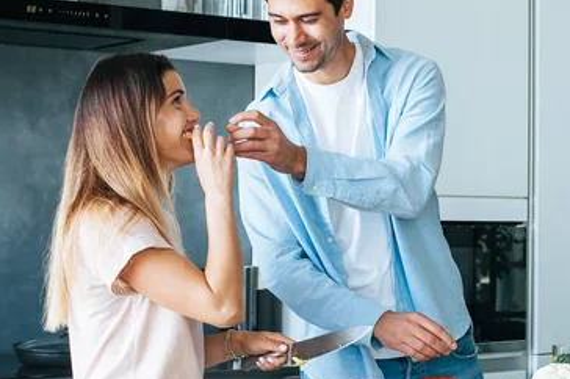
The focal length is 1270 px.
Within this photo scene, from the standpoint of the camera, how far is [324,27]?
2527 millimetres

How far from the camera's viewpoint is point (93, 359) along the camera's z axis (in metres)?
2.07

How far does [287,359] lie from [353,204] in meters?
0.40

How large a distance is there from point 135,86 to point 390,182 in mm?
542

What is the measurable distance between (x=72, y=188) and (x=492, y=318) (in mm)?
2192

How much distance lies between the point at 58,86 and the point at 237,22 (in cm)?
65

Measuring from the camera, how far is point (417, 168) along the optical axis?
251 cm

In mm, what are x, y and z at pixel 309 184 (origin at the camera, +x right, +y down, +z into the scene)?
(46, -10, 2395)

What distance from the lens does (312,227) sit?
8.35ft

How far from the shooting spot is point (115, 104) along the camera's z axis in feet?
7.21

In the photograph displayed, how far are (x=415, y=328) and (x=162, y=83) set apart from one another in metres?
0.64

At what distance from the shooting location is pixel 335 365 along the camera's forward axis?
2.50 m

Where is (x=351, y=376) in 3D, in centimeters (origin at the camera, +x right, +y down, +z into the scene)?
(13, 37, 250)

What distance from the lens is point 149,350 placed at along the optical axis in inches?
82.0

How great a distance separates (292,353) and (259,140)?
1.25ft

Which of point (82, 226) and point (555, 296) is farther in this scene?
point (555, 296)

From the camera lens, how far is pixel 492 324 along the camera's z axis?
4.06 m

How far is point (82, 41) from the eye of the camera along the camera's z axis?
148 inches

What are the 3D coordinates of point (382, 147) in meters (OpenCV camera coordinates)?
(0.20, -0.09, 2.65)

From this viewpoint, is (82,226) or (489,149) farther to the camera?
(489,149)

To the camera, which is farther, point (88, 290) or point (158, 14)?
point (158, 14)

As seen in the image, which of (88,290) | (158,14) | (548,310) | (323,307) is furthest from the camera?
(548,310)

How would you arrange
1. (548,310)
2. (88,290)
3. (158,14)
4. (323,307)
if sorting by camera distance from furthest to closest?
(548,310), (158,14), (323,307), (88,290)
